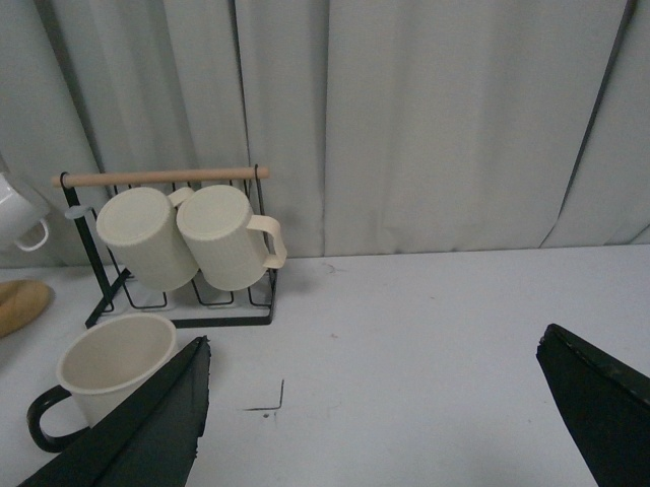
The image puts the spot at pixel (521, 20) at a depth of forty-three centimetres.
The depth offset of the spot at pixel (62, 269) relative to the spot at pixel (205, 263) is twenty centimetres.
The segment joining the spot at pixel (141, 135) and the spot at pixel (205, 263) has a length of nineteen centimetres.
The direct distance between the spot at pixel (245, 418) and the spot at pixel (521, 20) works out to fifty centimetres.
